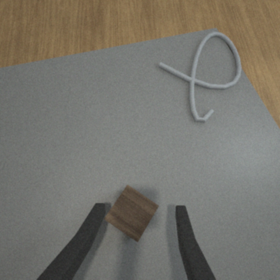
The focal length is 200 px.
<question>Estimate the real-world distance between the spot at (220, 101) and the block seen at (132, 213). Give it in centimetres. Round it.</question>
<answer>17 centimetres.</answer>
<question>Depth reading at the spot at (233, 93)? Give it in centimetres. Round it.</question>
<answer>24 centimetres.</answer>
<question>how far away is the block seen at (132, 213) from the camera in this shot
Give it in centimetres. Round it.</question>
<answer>15 centimetres.</answer>
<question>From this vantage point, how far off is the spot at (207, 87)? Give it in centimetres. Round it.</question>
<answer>24 centimetres.</answer>
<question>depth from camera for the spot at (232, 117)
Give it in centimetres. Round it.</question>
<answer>23 centimetres.</answer>
